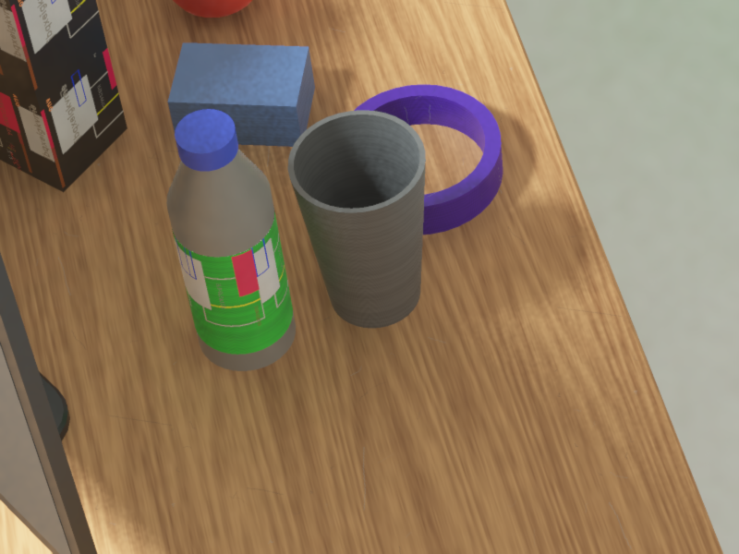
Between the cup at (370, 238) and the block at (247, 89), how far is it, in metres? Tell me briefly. The distance from the block at (247, 89) to the cup at (370, 238) is 0.18 metres.
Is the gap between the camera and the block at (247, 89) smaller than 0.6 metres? No.
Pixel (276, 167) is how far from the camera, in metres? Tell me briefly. The depth of pixel (276, 167) is 1.40 metres.
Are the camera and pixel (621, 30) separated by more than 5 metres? No.
